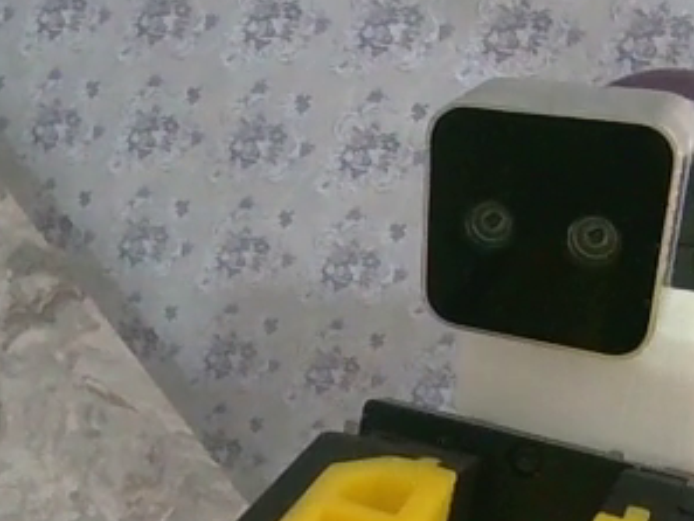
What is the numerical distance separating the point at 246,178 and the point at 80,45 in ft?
0.553

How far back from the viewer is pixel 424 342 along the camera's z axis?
2.275 feet

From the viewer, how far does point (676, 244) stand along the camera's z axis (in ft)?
0.506

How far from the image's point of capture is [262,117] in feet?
2.279

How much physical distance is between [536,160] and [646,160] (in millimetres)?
18

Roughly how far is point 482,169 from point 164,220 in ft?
1.961

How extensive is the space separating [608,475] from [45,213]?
0.681 m

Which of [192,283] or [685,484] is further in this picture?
[192,283]

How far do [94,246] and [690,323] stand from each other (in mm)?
658

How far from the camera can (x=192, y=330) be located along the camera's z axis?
2.459ft

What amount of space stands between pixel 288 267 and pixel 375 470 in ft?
1.861

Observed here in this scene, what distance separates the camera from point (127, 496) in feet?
1.968

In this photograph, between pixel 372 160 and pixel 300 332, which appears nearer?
pixel 372 160

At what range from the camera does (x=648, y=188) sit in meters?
0.152

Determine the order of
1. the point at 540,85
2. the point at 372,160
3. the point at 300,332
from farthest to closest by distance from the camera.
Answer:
the point at 300,332
the point at 372,160
the point at 540,85

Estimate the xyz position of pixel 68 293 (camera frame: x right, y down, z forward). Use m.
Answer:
(-0.209, 0.025, 0.682)

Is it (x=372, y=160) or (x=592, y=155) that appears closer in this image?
(x=592, y=155)

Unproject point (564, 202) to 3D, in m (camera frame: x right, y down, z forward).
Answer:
(0.037, -0.010, 0.159)

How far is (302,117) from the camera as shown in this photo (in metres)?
0.686

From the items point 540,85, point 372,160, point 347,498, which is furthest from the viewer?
point 372,160

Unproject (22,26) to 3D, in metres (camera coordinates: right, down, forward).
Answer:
(-0.258, -0.184, 0.737)

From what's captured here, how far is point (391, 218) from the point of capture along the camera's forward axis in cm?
68.2

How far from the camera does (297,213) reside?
703 millimetres
